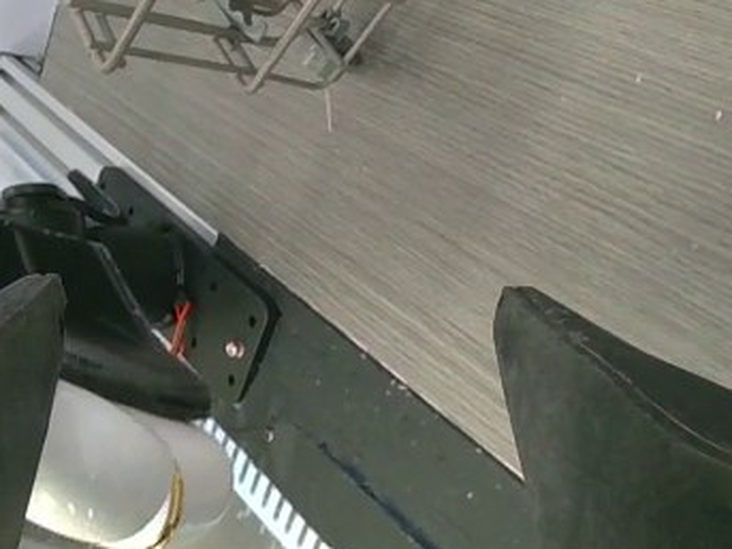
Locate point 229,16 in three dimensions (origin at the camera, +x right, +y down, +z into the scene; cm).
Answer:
(-6.2, -11.7, 36.6)

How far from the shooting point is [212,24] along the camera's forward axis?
35.6cm

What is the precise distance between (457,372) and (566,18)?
0.540 feet

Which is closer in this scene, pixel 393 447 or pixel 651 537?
pixel 651 537

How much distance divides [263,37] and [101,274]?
187 mm

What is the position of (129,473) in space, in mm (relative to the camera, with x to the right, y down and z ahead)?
(-41, 34, 145)

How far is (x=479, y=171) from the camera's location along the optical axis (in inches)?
15.10

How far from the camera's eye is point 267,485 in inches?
18.96

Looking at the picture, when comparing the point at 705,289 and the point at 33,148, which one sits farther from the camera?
the point at 33,148

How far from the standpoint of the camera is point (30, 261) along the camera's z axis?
0.209 metres

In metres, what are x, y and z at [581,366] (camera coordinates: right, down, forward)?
(0.027, 0.011, 0.109)

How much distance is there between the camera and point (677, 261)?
32.8cm

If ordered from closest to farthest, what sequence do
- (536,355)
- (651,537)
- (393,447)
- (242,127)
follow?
1. (651,537)
2. (536,355)
3. (393,447)
4. (242,127)

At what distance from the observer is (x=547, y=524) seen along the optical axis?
0.124m

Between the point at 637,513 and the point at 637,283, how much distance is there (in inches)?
10.13

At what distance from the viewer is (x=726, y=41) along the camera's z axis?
1.020 ft

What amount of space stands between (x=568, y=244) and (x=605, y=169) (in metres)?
0.034

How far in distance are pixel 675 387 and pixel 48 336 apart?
0.317 ft

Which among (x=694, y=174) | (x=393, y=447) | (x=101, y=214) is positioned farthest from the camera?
(x=101, y=214)

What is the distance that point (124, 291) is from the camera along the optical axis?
0.215 metres

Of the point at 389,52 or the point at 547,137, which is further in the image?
the point at 389,52

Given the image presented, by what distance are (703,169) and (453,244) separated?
0.116 metres

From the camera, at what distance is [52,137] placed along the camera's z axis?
63.5 centimetres
